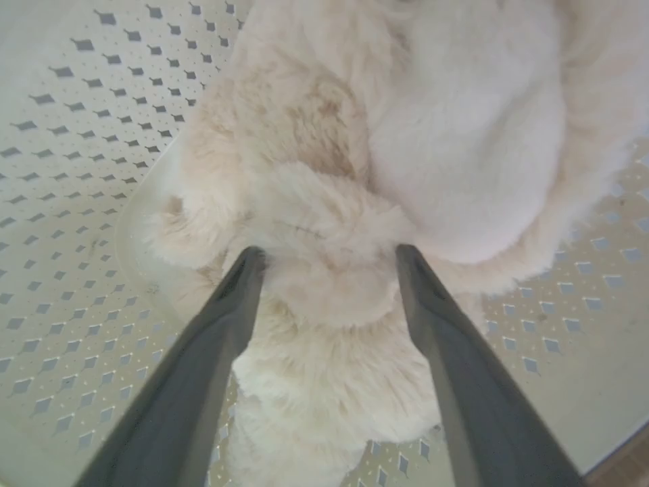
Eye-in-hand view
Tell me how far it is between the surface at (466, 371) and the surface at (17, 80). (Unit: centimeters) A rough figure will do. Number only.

17

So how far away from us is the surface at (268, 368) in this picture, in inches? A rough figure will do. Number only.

5

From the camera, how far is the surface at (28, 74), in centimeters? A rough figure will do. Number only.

12

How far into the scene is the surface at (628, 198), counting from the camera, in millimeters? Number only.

133

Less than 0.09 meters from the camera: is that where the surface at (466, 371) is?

Yes

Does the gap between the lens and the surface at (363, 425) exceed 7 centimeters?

Yes

